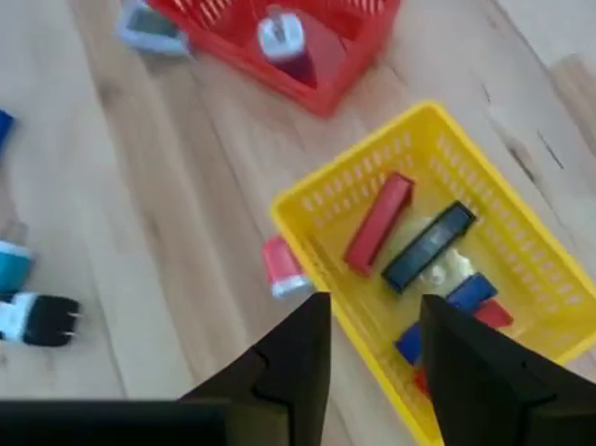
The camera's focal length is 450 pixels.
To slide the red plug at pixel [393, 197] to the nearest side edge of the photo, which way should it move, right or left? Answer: Right
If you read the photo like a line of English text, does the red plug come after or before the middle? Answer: After
